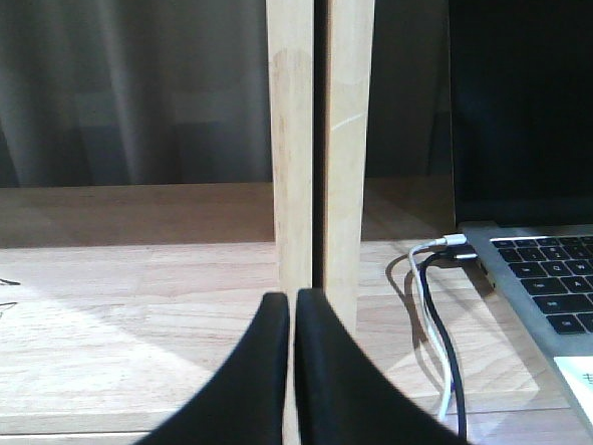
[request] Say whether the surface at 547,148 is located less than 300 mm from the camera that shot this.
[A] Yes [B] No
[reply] [B]
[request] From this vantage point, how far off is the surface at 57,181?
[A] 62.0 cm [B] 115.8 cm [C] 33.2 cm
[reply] [A]
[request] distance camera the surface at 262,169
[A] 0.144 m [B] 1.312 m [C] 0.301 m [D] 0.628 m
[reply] [D]
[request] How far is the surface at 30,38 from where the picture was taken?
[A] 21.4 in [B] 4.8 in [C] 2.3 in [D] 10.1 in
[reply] [A]
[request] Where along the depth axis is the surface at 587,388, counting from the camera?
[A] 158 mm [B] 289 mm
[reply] [B]
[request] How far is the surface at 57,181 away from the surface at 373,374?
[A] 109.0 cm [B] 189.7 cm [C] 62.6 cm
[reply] [C]
